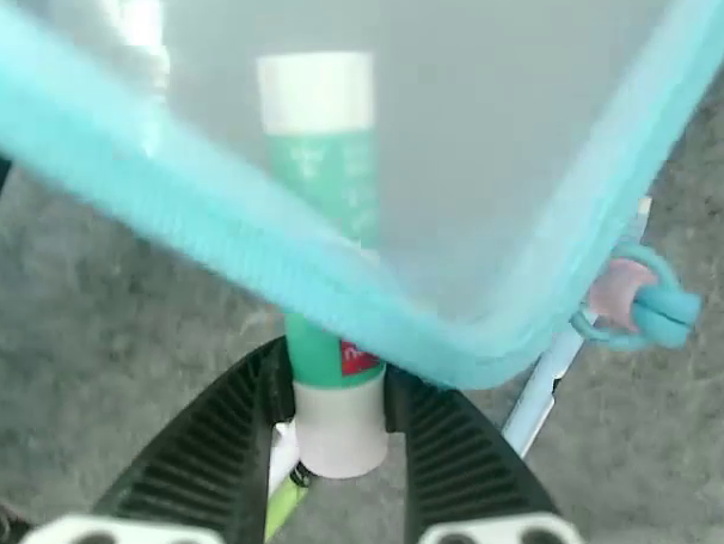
[request] Which of the spot at pixel [165, 13] and the green glue stick at [333, 436] is at the greater distance from the camera?
[reply] spot at pixel [165, 13]
[request] Work out whether the spot at pixel [252, 373] or the spot at pixel [693, 156] is the more distant one.
[reply] spot at pixel [693, 156]
[request] Please identify which of the spot at pixel [535, 24] and the spot at pixel [489, 465] is nearest the camera.
[reply] spot at pixel [489, 465]
[request] I want to know how far the spot at pixel [537, 101] is from the camera. Answer in inches.
[reply] 6.9
[request] I'd like the distance from the camera to the spot at pixel [280, 541]. Answer in inches.
[reply] 10.0
[request] Estimate, in the real 3D scene, the distance from the spot at pixel [535, 24] to the green glue stick at [333, 436]. Answer in inches.
[reply] 5.4
